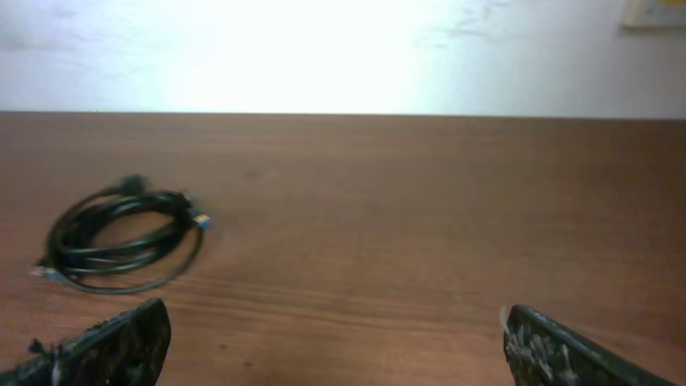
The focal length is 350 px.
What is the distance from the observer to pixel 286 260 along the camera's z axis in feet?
1.11

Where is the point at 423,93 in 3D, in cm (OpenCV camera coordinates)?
(14.1, -16.5, 58.4)

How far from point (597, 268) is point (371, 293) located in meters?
0.21

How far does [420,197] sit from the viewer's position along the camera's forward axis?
410mm

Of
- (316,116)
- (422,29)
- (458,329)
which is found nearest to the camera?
(458,329)

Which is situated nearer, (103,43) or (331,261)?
(331,261)

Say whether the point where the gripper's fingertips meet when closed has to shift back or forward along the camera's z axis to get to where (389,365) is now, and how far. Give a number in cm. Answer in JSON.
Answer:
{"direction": "forward", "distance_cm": 15.5}

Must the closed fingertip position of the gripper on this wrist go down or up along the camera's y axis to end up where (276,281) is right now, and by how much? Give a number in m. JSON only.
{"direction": "down", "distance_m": 0.046}

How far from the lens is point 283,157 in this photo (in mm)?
502

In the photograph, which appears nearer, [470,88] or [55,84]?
[470,88]

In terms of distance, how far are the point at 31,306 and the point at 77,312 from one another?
4.6cm

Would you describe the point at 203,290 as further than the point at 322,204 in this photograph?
No

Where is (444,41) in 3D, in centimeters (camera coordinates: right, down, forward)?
(16.1, -23.3, 53.4)

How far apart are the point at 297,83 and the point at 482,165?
0.33m

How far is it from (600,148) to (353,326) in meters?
0.45

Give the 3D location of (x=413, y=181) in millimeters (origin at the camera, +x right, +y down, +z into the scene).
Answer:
(92, -13, 438)

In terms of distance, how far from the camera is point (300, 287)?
1.015 ft

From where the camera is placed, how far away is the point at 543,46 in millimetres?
521

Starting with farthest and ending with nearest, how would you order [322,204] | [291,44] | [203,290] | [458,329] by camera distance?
[291,44]
[322,204]
[203,290]
[458,329]

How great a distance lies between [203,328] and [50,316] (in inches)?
5.36

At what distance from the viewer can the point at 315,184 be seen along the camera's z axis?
44.0 centimetres

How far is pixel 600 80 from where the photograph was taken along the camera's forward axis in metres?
0.54

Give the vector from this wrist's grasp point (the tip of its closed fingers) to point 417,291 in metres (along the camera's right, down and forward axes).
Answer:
(0.068, 0.051, 0.207)

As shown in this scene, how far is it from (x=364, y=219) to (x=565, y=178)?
0.26 meters

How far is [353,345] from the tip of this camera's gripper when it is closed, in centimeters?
18.7

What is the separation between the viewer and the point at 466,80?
1.851 feet

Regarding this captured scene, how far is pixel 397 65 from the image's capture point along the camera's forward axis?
0.56 meters
